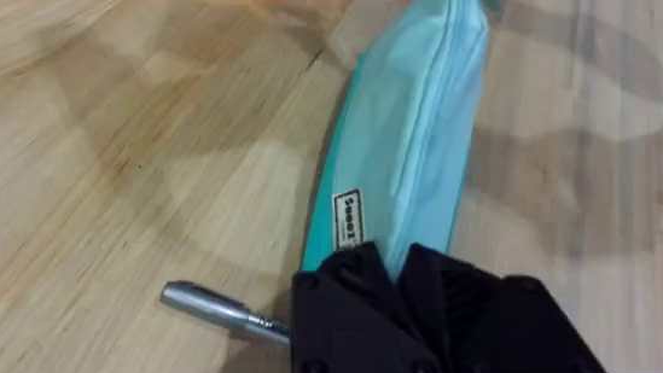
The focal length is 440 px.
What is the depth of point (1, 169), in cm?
23.3
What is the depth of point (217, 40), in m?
0.323
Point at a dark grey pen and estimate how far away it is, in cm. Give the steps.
Pixel: (222, 309)
Edge pixels: (221, 326), (232, 298)
Apparent size = sqrt((232 - 221)^2 + (326 - 298)^2) = 30 px
True size ≈ 1.5 cm
Distance = focal length * true size / apparent size = 440 * 1.5 / 30 = 22.0 cm
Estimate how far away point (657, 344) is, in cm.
30.9
